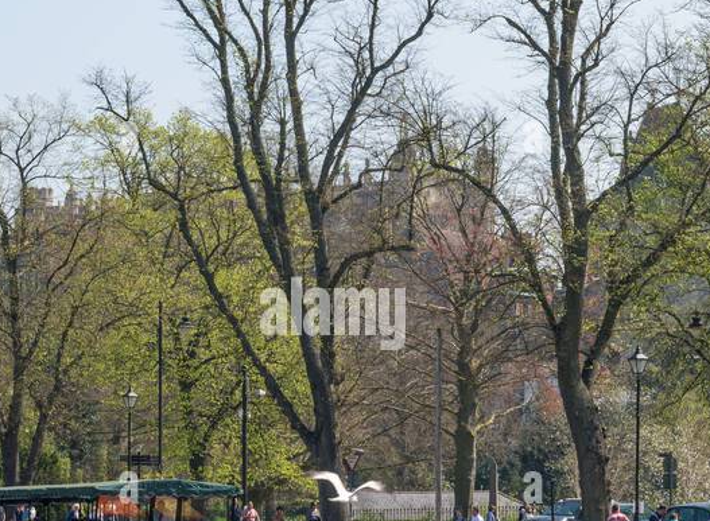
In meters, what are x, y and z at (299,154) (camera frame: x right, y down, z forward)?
(-1.54, -2.95, 58.12)

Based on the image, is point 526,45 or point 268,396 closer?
point 526,45

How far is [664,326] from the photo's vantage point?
6259 centimetres

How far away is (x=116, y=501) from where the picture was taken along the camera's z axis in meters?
50.0

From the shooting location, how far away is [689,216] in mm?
52078

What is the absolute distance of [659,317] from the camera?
63.3 m

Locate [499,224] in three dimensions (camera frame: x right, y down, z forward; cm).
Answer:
(460, -115, 6672)

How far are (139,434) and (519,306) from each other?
14645mm

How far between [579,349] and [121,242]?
2505 cm

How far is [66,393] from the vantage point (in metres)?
77.4

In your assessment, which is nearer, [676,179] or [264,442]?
[676,179]

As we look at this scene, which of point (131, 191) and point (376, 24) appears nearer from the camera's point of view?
point (376, 24)

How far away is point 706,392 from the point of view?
207 ft

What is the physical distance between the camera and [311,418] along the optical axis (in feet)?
232

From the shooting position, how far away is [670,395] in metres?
64.7

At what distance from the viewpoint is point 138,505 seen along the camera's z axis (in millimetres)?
50256

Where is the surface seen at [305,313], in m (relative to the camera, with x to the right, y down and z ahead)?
(-1.39, 1.46, 57.93)

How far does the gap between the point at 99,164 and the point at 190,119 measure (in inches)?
151

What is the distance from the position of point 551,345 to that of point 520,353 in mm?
3269

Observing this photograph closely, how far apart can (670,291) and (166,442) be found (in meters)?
18.2

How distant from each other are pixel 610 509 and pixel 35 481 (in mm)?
29357
